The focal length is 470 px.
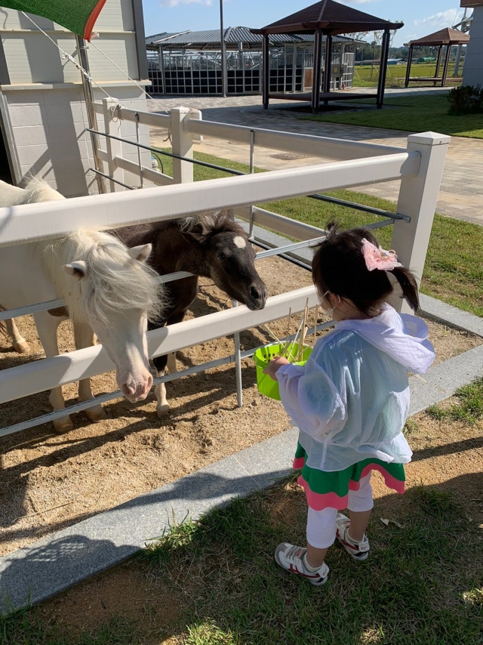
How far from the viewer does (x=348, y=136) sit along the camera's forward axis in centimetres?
1354

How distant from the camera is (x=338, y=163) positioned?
6.77ft

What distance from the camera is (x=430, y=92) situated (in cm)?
2862

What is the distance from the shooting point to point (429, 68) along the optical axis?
57375mm

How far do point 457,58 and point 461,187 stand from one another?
3840 cm

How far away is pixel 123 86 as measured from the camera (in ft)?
23.0

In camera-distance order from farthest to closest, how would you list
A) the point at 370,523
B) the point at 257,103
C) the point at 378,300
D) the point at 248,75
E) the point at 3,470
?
the point at 248,75, the point at 257,103, the point at 3,470, the point at 370,523, the point at 378,300

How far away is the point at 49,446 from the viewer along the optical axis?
8.99 ft

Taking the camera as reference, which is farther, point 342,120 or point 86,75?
point 342,120

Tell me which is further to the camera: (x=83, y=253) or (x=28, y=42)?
(x=28, y=42)

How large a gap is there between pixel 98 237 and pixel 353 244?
0.96m

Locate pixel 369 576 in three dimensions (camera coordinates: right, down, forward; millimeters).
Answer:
(516, 1022, 1888)

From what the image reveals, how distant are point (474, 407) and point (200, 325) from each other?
180 cm

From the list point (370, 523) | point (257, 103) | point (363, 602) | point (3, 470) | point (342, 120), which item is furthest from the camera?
point (257, 103)

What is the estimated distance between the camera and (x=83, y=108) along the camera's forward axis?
22.7ft

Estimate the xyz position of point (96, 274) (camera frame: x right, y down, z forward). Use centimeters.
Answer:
(-53, -17, 170)

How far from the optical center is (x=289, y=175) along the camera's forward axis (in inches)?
75.8

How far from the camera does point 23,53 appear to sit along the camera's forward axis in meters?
6.23

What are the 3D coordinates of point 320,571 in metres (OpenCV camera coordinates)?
(0.31, 0.97, 1.83)

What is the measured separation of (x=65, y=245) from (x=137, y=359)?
1.75 ft

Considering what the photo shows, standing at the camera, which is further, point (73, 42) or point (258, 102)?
point (258, 102)

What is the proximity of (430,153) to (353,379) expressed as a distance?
139 cm

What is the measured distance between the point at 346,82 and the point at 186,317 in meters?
33.3
